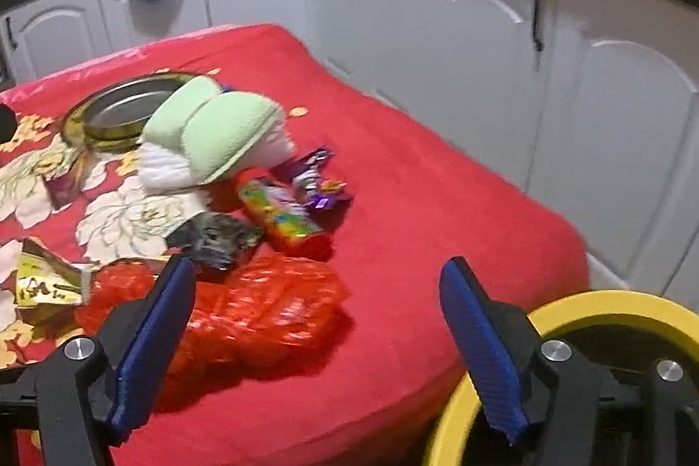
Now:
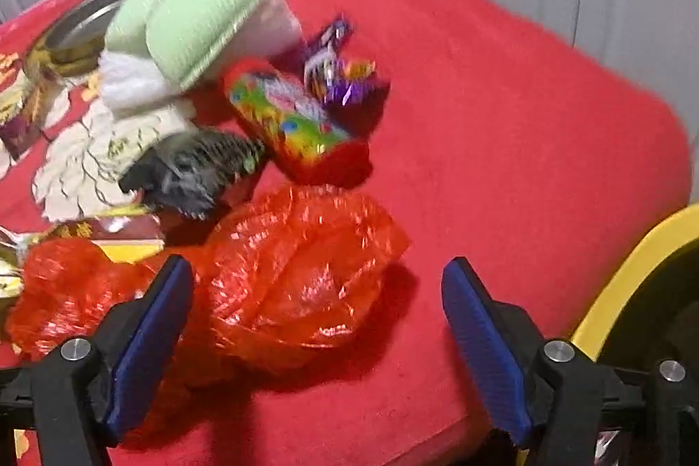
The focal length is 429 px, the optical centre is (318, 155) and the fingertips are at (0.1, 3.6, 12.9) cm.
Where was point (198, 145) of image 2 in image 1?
[220, 223]
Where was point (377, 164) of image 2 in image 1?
[337, 249]
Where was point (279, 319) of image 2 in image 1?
[268, 325]
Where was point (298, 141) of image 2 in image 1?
[286, 229]
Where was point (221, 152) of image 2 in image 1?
[235, 230]
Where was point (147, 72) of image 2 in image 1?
[177, 164]
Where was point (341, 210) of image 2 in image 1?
[311, 270]
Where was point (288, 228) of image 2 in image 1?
[278, 277]
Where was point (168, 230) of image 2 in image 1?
[201, 272]
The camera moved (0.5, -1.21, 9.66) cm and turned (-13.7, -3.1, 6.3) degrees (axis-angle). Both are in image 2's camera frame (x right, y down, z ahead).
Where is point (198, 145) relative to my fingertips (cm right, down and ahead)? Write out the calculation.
Same point in image 1: (220, 223)
Lens distortion: small
Corrected for the turn = (220, 223) rotated by (13.7, 3.1, -6.3) degrees = (247, 129)
Shift in x = 247 - 198 = 49 px
Pixels from centre = 247 - 318 = -71 px
Depth = (focal length · move right - pixels from centre · move ahead) / shift = (429 · 0.5 - (-71) · 9.66) / 49 = (214.5 - (-685.86)) / 49 = 900.36 / 49 = 18.4 cm
Right of the camera ≈ -5.3 cm
Down from the camera ≈ -0.5 cm
From the fingertips = (right, down, depth) - fingertips = (-5.3, -0.5, 18.4) - (0.1, 3.6, 12.9) = (-5.4, -4.1, 5.5) cm
Between the fingers? no
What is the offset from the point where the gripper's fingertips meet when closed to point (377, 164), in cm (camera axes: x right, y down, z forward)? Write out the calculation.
Same point in image 1: (337, 249)
Lens distortion: too large to triangulate
Depth by eye ≈ 19.4 cm
Right of the camera = (x - centre x) · depth / focal length = (377 - 318) · 19.4 / 429 = 2.7 cm
Down from the camera = (y - centre y) · depth / focal length = (164 - 155) · 19.4 / 429 = 0.4 cm
From the fingertips = (right, down, depth) - fingertips = (2.7, 0.4, 19.4) - (0.1, 3.6, 12.9) = (2.6, -3.2, 6.5) cm
Between the fingers? no
